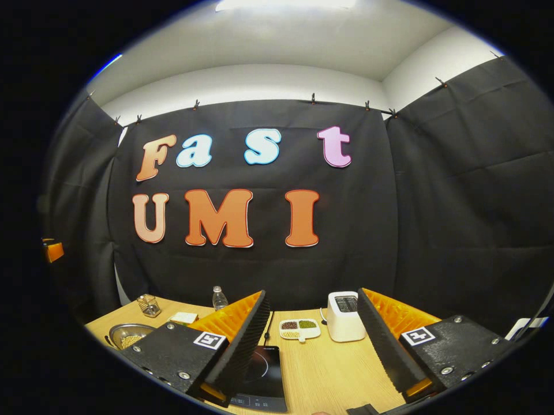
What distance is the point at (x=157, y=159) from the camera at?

92.2 cm

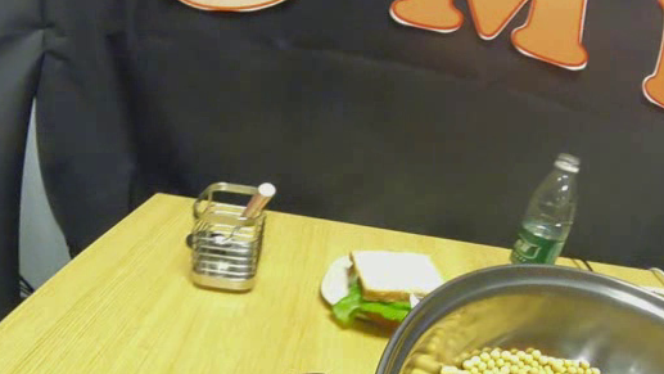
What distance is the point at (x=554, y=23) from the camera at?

57.9 cm

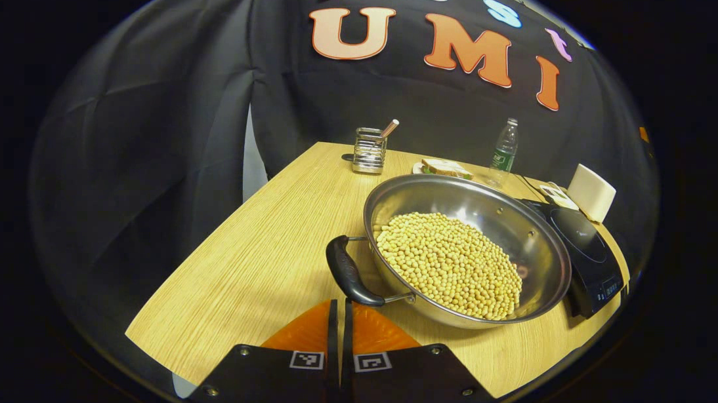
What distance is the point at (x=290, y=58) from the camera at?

61.1 cm

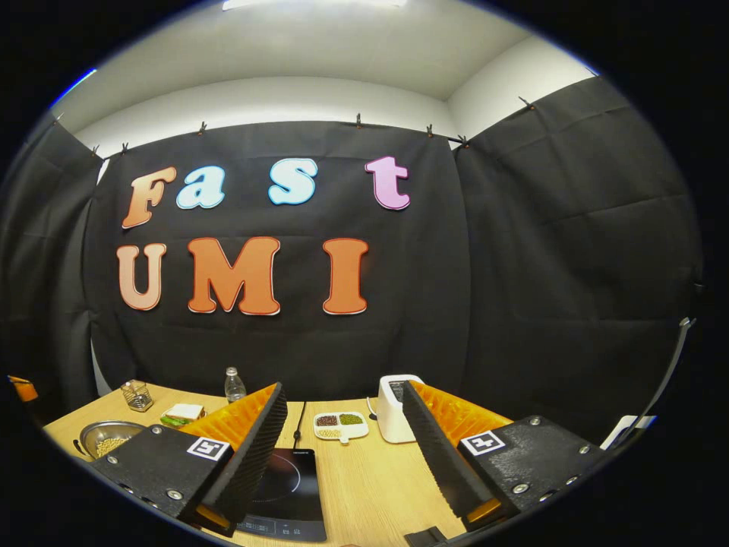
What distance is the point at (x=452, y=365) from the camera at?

93.6 cm

